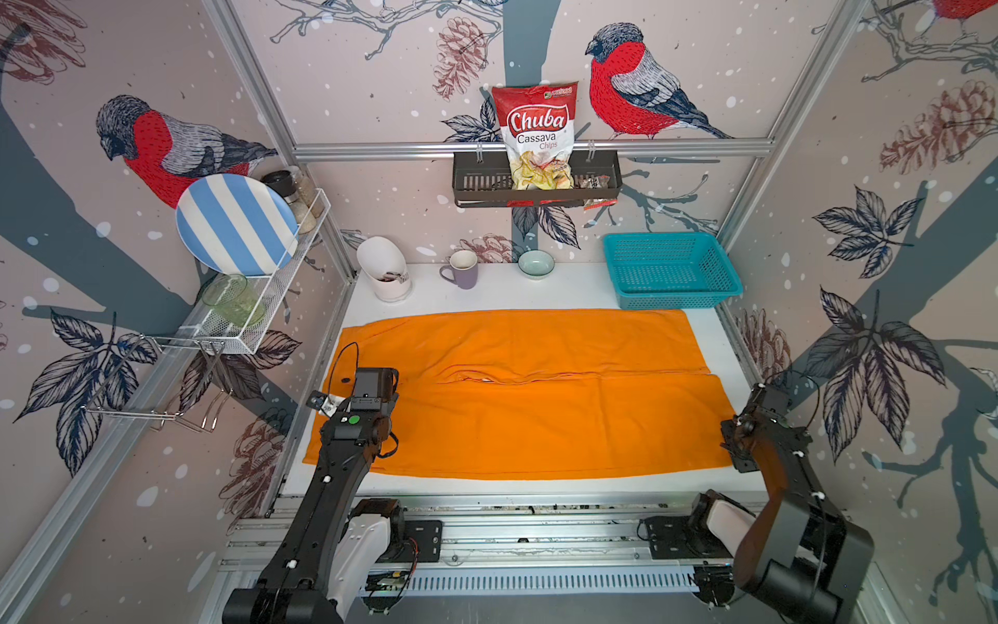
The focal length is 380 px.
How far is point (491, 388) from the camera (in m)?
0.956
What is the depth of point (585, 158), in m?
0.943
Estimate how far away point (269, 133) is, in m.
0.889
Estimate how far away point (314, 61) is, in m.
0.809
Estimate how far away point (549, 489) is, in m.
0.820
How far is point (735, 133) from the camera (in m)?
0.949
